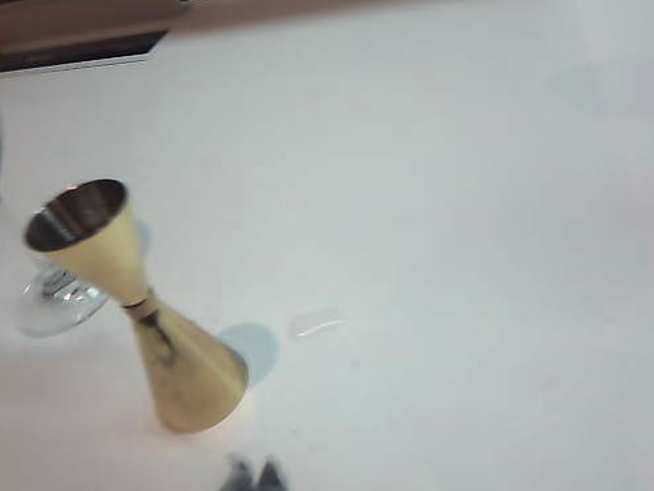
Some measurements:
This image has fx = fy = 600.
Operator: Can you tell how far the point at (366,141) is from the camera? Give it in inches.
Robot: It's roughly 17.2 inches from the lens.
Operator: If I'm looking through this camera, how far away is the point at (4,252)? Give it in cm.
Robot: The depth is 46.4 centimeters.
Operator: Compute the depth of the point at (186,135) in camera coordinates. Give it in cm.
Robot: Roughly 51.8 centimeters from the viewpoint.
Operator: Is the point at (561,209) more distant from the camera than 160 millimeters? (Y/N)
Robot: Y.
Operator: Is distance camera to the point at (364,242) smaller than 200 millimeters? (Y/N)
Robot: N.
